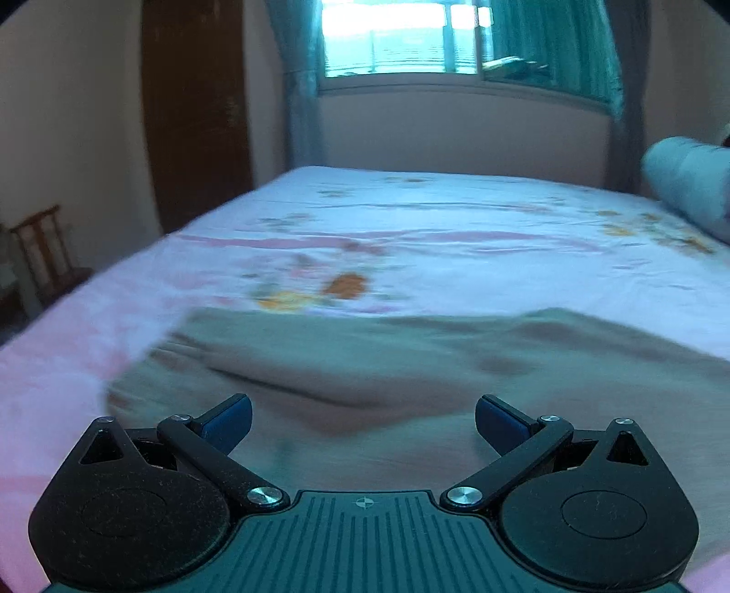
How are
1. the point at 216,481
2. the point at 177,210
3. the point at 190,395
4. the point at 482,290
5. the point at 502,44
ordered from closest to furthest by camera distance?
the point at 216,481, the point at 190,395, the point at 482,290, the point at 502,44, the point at 177,210

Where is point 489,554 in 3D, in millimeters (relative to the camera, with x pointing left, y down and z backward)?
(-21, 41, -45)

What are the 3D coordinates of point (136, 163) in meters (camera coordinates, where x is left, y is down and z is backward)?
(1.465, -0.991, -1.692)

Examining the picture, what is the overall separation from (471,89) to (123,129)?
80.31 inches

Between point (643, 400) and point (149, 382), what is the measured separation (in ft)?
1.099

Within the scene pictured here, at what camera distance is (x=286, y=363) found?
8.23 inches

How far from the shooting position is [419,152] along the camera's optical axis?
152.4 cm

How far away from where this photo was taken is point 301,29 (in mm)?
1189

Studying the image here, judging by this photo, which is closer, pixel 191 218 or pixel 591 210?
pixel 591 210

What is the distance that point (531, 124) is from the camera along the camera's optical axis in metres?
1.357

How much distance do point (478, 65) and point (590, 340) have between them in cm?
174.2

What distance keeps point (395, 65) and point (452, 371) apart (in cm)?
182.0

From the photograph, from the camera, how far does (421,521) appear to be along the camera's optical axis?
0.055 meters

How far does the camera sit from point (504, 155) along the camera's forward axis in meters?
1.454

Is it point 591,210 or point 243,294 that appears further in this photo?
point 591,210

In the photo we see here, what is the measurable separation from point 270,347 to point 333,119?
1645mm

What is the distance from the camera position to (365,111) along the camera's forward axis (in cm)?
147.4

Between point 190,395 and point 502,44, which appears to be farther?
point 502,44

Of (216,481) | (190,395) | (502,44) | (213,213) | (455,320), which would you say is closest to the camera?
(216,481)

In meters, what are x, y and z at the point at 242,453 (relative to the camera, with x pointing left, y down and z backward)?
(0.068, 0.077, -0.174)

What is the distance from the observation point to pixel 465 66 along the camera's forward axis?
4.513ft

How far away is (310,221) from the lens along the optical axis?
1.995ft

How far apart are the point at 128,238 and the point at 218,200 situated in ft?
2.244
